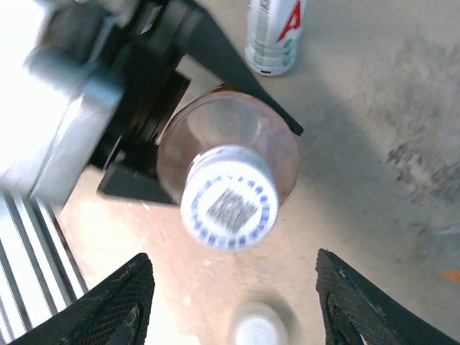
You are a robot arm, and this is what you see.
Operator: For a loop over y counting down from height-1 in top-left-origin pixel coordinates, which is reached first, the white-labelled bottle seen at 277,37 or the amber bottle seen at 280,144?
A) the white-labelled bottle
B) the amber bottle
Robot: B) the amber bottle
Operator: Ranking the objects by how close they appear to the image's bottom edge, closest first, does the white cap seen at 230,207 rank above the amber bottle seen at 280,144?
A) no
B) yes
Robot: B) yes
